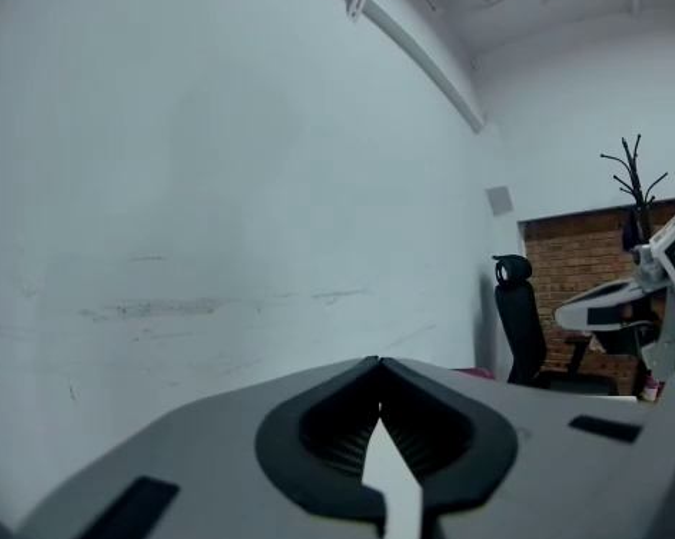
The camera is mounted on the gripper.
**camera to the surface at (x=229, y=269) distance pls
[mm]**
about 339 millimeters

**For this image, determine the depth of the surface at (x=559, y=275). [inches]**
about 42.6 inches

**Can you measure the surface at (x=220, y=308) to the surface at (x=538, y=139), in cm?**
about 203.4 centimeters

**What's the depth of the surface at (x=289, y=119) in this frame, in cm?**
about 39.7 centimeters

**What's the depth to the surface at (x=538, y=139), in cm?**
about 99.6 centimeters

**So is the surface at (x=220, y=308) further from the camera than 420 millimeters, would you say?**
no

